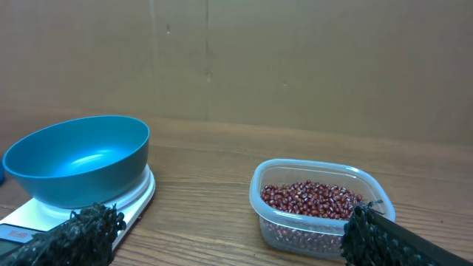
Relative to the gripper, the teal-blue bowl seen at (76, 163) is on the left.
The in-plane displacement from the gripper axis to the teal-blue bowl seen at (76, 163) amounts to 10 in left and 5 in down.
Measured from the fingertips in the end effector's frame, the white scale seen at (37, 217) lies 10 in left, 6 in down and 6 in forward.
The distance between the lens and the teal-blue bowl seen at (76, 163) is 14 in.
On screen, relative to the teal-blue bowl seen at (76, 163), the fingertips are lower.
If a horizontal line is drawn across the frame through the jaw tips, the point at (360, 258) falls below it.
